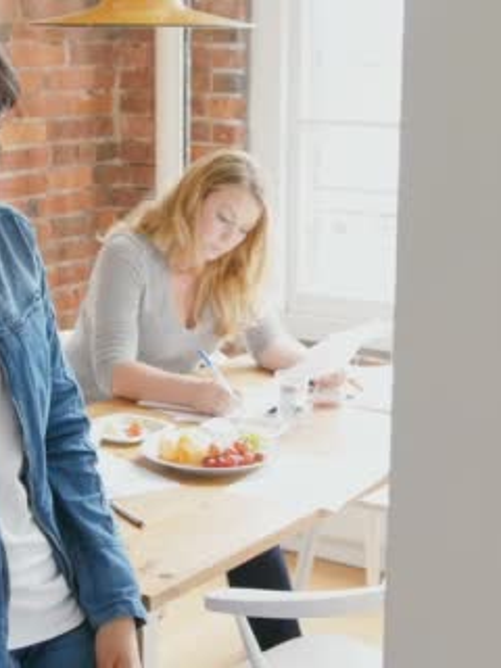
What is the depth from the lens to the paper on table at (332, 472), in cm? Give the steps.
Opposite edges: (232, 488), (389, 473)
Physical size across the line of sight ≈ 29.8 cm
Size in pixels = sqrt((389 - 232)^2 + (488 - 473)^2) = 158 px
Focal length ≈ 1380 px
Depth = focal length * physical size / size in pixels = 1380 * 29.8 / 158 = 260.3 cm
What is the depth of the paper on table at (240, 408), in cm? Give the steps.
Opposite edges: (138, 405), (276, 388)
Physical size across the line of sight ≈ 30.9 cm
Size in pixels = sqrt((276 - 138)^2 + (405 - 388)^2) = 139 px
Depth = focal length * physical size / size in pixels = 1380 * 30.9 / 139 = 306.8 cm
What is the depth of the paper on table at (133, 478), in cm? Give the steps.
Opposite edges: (98, 455), (177, 486)
Physical size across the line of sight ≈ 15.9 cm
Size in pixels = sqrt((177 - 98)^2 + (486 - 455)^2) = 85 px
Depth = focal length * physical size / size in pixels = 1380 * 15.9 / 85 = 258.1 cm
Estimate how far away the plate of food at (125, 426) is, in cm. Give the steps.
Opposite edges: (93, 421), (168, 424)
Physical size across the line of sight ≈ 15.5 cm
Size in pixels = sqrt((168 - 93)^2 + (424 - 421)^2) = 75 px
Depth = focal length * physical size / size in pixels = 1380 * 15.5 / 75 = 285.2 cm
